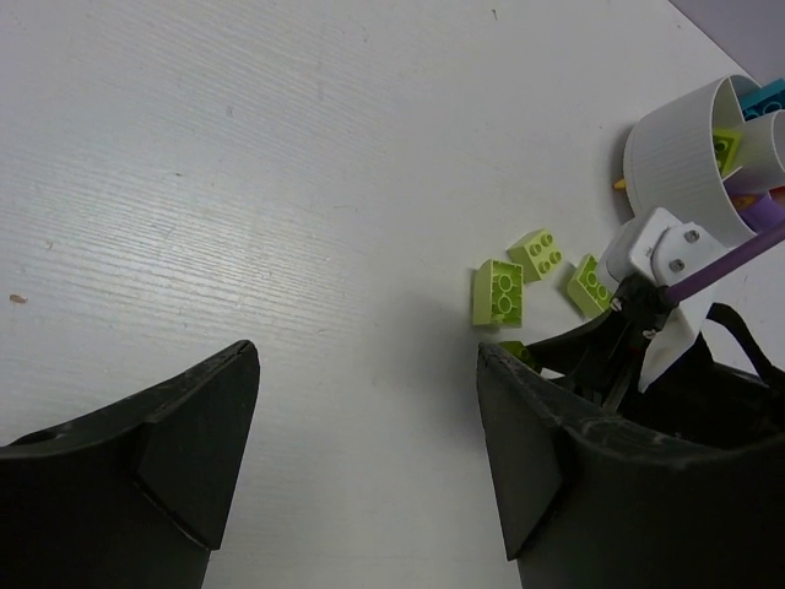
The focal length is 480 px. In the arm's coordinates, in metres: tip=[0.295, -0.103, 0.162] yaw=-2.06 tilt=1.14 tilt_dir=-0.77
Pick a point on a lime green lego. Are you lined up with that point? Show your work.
Lime green lego: pixel (497, 306)
Where the gripper would land if it went straight down: (239, 366)
Error right in the picture ≈ 0.176 m
Error up in the picture ≈ 0.047 m
Picture right, in the arm's axes = (cos(yaw), sin(yaw)) = (cos(-2.06), sin(-2.06)) = (-0.470, -0.883)
Picture up, in the arm's axes = (-sin(yaw), cos(yaw)) = (0.883, -0.470)
Move = error right × picture right + error up × picture up = 0.176 × (-0.470, -0.883) + 0.047 × (0.883, -0.470) = (-0.041, -0.177) m
Target = tip + move = (0.295, -0.103) + (-0.041, -0.177) = (0.254, -0.280) m
Distance to move = √((-0.041)² + (-0.177)²) = 0.182 m
Lined up (within 0.02 m)? 0.182 ≥ 0.02, so no
